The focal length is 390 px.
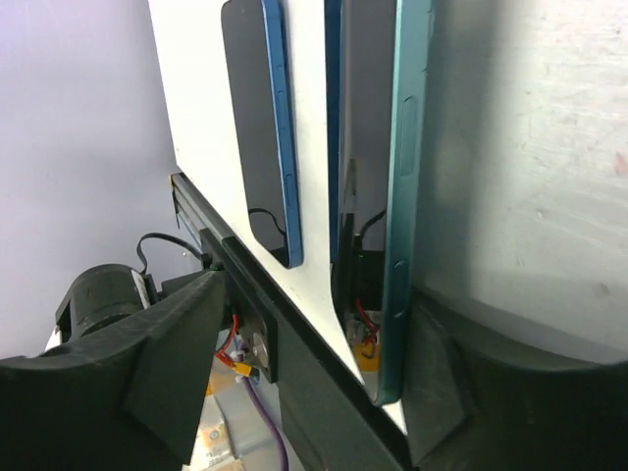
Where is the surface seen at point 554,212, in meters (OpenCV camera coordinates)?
(0.056, -0.005, 0.088)

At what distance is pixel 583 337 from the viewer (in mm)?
89

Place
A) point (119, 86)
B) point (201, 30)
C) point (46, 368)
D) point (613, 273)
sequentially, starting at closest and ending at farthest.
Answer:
point (46, 368)
point (613, 273)
point (201, 30)
point (119, 86)

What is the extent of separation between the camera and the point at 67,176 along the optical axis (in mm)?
538

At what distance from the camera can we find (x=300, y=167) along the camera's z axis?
0.199 m

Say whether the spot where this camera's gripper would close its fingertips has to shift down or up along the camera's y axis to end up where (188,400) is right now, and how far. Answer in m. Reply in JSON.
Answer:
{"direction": "down", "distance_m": 0.028}

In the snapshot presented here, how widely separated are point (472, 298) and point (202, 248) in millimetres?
397

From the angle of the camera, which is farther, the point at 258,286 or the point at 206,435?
the point at 206,435

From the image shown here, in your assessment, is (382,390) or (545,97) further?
(382,390)

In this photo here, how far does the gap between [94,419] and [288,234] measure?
15.9 centimetres

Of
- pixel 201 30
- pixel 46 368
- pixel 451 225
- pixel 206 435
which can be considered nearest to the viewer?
pixel 46 368

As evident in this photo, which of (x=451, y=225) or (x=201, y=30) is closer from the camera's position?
(x=451, y=225)

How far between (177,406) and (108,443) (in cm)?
3.2

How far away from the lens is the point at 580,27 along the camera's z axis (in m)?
0.075

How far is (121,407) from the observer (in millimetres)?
68

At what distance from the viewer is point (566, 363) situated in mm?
68

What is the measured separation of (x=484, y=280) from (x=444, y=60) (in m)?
0.063

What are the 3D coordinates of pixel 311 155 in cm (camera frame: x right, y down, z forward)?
(0.0, -3.8, 18.7)

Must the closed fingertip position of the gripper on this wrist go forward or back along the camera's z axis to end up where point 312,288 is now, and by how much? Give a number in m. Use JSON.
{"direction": "forward", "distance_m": 0.073}

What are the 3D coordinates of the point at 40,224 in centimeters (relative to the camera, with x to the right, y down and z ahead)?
(-38.6, -1.4, 54.4)

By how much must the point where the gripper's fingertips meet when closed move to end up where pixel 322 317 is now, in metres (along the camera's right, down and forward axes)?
(0.009, 0.028, 0.069)

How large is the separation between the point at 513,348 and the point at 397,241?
1.52 inches

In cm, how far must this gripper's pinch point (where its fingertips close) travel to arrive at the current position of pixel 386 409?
7.8

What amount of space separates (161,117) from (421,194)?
1.762 ft

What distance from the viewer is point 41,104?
493mm

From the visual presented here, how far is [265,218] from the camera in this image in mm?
245

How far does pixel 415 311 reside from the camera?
4.37 inches
